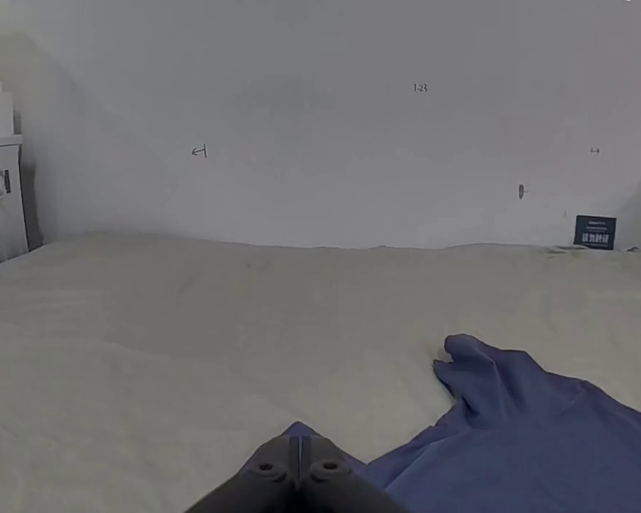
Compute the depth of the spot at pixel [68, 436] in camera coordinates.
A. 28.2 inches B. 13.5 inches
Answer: B. 13.5 inches
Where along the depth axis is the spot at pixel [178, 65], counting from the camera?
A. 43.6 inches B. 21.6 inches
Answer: A. 43.6 inches
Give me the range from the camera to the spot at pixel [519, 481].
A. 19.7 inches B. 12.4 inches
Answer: B. 12.4 inches
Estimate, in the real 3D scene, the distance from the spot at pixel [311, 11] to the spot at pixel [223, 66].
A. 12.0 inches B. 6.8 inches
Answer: A. 12.0 inches
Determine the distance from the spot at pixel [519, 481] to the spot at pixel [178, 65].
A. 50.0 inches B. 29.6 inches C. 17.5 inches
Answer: A. 50.0 inches
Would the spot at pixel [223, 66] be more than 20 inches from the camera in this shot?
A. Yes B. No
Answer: A. Yes
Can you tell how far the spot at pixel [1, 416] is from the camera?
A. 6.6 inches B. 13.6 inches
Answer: B. 13.6 inches
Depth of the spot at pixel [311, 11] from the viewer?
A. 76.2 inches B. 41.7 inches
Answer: B. 41.7 inches
